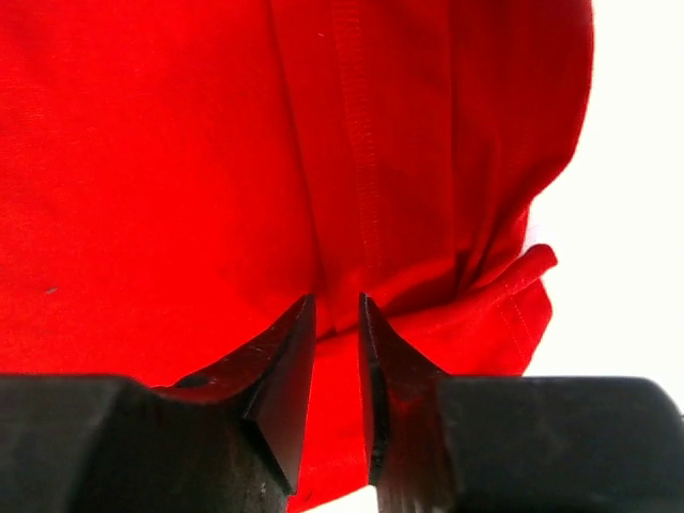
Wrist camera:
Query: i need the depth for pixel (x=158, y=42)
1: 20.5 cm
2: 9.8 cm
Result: 2: 9.8 cm
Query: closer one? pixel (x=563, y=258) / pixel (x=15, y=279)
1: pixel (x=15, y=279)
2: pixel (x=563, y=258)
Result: 1: pixel (x=15, y=279)
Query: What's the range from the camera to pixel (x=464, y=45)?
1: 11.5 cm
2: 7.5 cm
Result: 1: 11.5 cm
